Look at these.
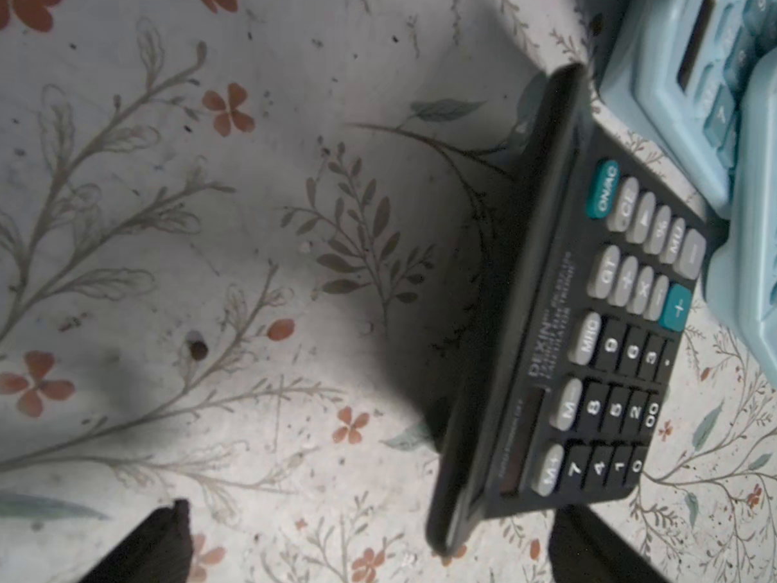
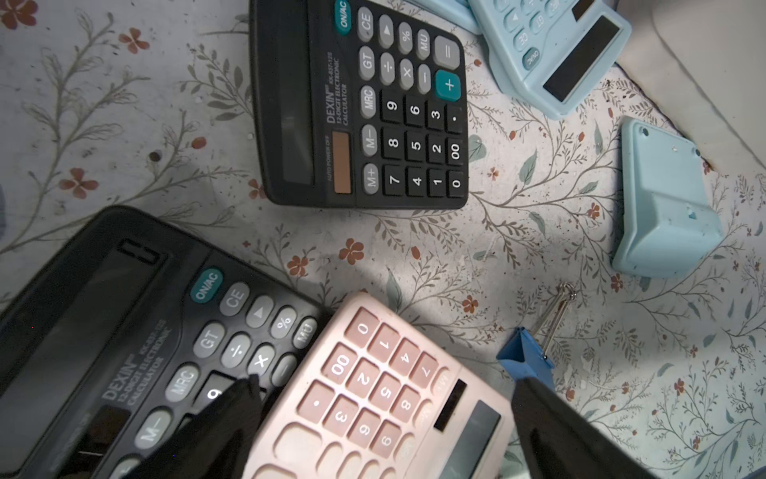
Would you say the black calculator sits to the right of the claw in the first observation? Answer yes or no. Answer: yes
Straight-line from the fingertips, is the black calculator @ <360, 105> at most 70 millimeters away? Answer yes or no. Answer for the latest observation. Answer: no
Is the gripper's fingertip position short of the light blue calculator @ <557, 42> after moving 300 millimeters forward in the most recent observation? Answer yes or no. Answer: no
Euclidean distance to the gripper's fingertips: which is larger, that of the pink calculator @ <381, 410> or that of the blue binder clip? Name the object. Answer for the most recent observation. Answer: the blue binder clip
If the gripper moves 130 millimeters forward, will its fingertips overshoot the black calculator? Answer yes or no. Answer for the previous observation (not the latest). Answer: yes
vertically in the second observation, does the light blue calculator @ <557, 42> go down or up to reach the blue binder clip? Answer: down
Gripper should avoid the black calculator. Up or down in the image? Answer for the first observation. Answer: down
